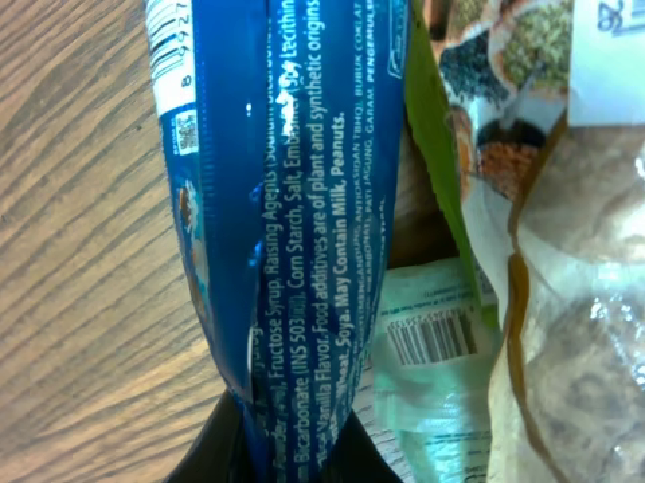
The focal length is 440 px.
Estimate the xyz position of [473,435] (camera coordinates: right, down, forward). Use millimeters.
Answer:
(44, 57, 132)

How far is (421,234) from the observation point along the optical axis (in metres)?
0.156

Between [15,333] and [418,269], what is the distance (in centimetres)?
16.7

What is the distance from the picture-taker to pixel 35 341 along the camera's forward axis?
17.4cm

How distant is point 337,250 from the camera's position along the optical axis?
63 millimetres

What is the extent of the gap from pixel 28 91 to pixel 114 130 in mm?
40

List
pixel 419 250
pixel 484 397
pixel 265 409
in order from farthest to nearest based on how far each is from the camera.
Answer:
1. pixel 419 250
2. pixel 484 397
3. pixel 265 409

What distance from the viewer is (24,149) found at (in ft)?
0.540

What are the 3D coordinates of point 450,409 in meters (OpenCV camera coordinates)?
(0.038, 0.050, 0.133)

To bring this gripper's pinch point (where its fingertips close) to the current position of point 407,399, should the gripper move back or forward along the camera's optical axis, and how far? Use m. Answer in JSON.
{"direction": "forward", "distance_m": 0.043}

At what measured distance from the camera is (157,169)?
162mm

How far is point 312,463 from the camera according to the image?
6.3cm

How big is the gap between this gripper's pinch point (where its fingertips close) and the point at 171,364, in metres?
0.094

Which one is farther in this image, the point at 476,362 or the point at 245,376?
the point at 476,362

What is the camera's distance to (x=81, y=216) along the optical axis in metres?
0.166

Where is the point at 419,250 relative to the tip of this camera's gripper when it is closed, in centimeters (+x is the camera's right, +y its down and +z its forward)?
(4.3, -3.1, 6.2)

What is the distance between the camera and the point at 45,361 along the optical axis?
0.174 m

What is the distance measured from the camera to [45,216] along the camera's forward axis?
0.548ft

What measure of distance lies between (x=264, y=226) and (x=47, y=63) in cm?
15.6

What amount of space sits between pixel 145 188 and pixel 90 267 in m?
0.041

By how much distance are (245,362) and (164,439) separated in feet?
0.461

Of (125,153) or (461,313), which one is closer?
(461,313)

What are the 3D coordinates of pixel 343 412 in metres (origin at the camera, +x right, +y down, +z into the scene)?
(0.003, 0.025, 0.065)

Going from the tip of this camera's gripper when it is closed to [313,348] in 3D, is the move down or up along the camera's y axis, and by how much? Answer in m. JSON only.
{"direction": "up", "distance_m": 0.019}

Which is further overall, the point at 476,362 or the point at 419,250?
the point at 419,250

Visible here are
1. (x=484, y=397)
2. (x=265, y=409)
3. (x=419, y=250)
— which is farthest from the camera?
(x=419, y=250)
